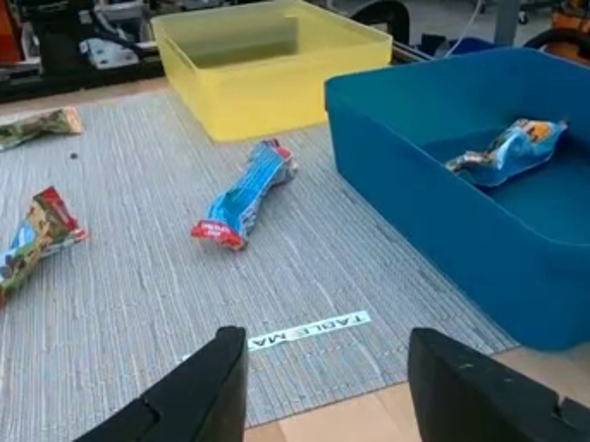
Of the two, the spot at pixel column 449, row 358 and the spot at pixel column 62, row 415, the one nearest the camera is the spot at pixel column 449, row 358.
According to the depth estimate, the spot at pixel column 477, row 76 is 18 inches from the camera.
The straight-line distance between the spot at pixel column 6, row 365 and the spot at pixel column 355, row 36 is 18 inches.
